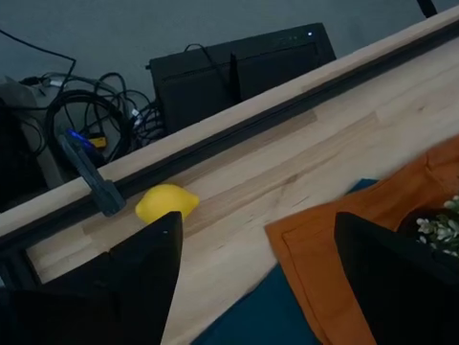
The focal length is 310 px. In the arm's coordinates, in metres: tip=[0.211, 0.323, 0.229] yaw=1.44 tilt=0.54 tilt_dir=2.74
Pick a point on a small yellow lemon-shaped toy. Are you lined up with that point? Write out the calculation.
Small yellow lemon-shaped toy: pixel (167, 197)
Where the gripper would land: (208, 228)
Offset right in the image ~ -0.043 m
Offset up in the image ~ 0.030 m
Image right, in the arm's axes = (cos(yaw), sin(yaw)) = (cos(1.44), sin(1.44)) = (0.130, 0.991)
Image up, in the arm's axes = (-sin(yaw), cos(yaw)) = (-0.991, 0.130)
Move = offset right * image right + offset up * image up = -0.043 * (0.130, 0.991) + 0.030 * (-0.991, 0.130) = (-0.035, -0.039) m
New position = tip + move = (0.211, 0.323) + (-0.035, -0.039) = (0.176, 0.284) m
Length of the move = sqrt((-0.035)**2 + (-0.039)**2) = 0.052 m
Lined up (within 0.02 m)? 0.052 >= 0.02, so no
